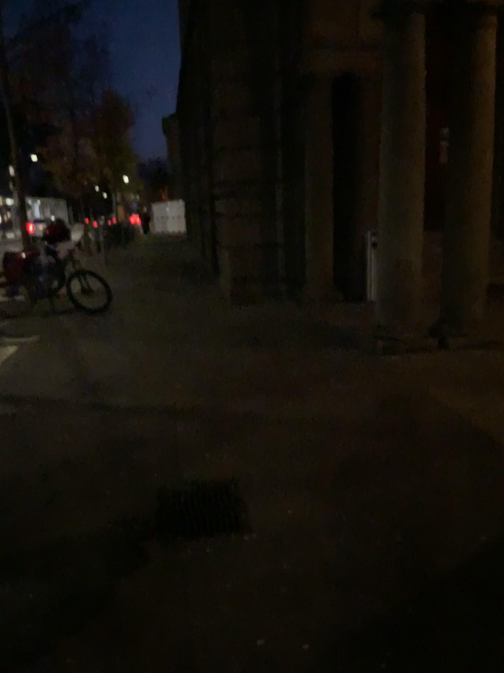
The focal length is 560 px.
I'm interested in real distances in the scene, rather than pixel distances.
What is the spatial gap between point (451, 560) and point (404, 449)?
3.53 ft

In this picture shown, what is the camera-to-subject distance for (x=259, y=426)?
3.91 meters

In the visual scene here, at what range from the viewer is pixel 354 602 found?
215 cm

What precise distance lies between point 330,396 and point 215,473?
4.54ft

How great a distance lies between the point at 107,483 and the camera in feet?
10.4

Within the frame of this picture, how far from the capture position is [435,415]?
388 cm

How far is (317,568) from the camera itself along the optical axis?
237 centimetres

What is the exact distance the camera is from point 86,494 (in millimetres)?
3057

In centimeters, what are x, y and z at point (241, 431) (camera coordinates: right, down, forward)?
(-6, 70, 385)

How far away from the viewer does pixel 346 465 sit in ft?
10.8

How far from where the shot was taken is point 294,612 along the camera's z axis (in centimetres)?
212

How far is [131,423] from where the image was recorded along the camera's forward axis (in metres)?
4.01

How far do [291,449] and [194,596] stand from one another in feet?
4.68

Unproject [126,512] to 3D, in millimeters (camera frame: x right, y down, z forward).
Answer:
(-641, 941, 2889)

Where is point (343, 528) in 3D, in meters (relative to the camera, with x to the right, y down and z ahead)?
(0.44, 0.94, 2.65)
